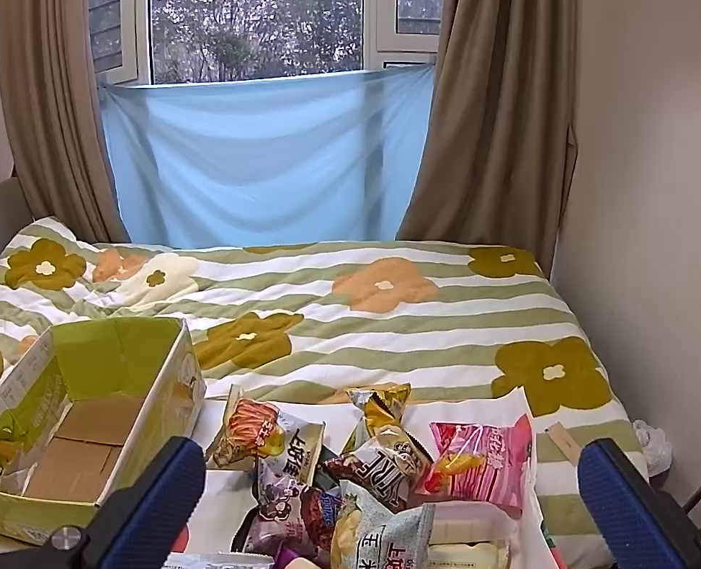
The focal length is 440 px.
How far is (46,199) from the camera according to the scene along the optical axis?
1.498m

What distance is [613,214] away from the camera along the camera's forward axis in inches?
41.78

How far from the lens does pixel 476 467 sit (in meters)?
0.414

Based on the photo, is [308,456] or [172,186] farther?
[172,186]

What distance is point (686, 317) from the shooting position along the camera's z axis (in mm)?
739

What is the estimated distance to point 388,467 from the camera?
0.402 meters

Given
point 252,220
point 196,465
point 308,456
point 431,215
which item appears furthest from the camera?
point 252,220

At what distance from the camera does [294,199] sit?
1.713 meters

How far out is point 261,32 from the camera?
57.22 inches

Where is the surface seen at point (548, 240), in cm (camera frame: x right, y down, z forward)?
(69.8, -16.6, 145.5)

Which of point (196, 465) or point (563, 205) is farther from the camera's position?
point (563, 205)

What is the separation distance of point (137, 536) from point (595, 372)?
95.7 centimetres

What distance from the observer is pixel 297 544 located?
34.3 cm

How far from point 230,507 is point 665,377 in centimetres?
92.3

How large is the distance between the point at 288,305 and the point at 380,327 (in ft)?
0.878

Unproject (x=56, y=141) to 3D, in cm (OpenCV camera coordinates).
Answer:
(-115.1, -57.2, 137.9)

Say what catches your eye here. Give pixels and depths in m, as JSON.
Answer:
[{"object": "pale blue-green bag", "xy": [392, 554], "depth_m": 0.294}, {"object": "pink packet", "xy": [482, 459], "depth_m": 0.419}]

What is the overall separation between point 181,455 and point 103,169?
1.786 meters
